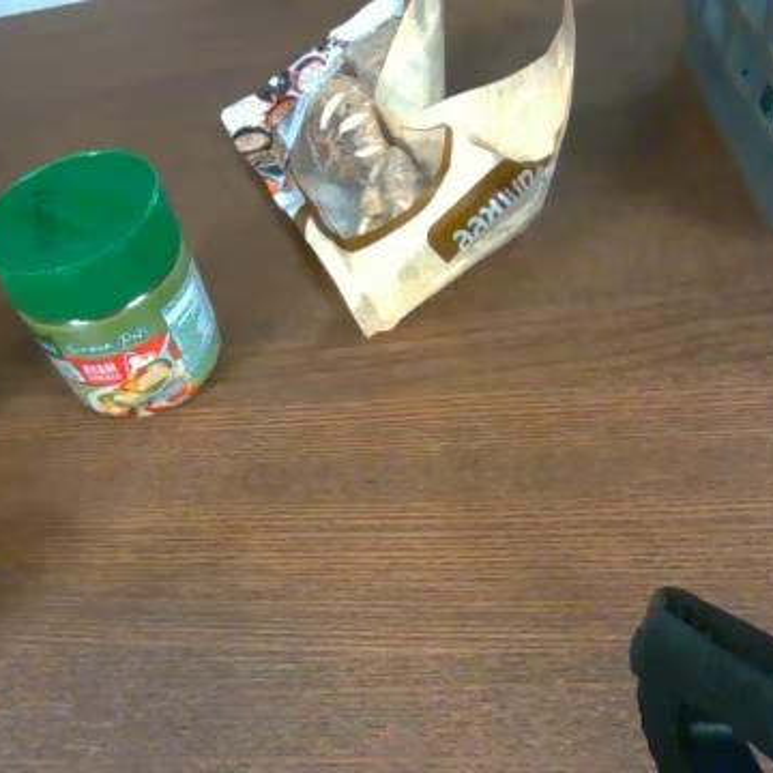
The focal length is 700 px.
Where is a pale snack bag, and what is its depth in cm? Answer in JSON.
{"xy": [406, 172], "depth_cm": 29.5}
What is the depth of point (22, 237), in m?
0.237
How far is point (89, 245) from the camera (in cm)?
22.8
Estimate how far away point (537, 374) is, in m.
0.261
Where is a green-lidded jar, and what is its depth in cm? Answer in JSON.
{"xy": [82, 245], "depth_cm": 22.9}
